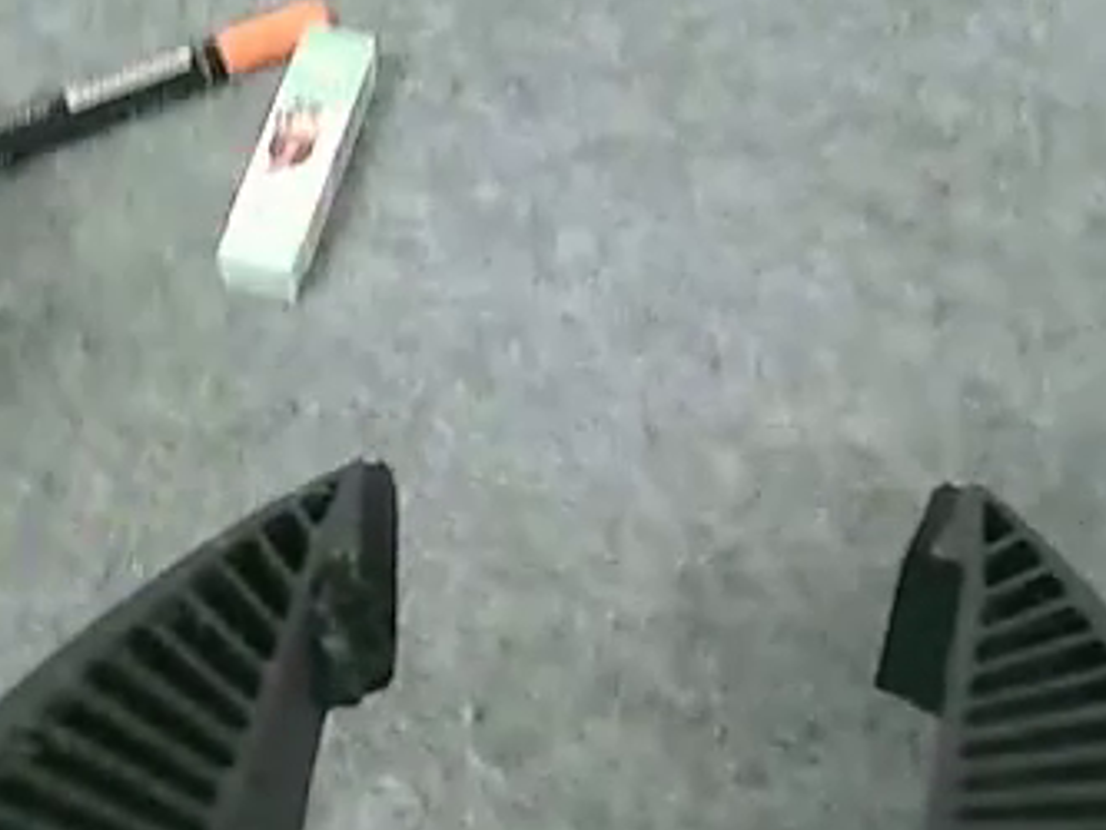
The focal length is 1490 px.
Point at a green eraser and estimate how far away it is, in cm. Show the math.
Position in the image: (313, 124)
Edge pixels: (261, 147), (339, 176)
Apparent size = sqrt((339 - 261)^2 + (176 - 147)^2) = 83 px
True size ≈ 1.8 cm
Distance = focal length * true size / apparent size = 1490 * 1.8 / 83 = 32.3 cm
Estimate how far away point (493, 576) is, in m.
0.281
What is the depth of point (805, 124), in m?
0.338
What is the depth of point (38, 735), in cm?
9.3
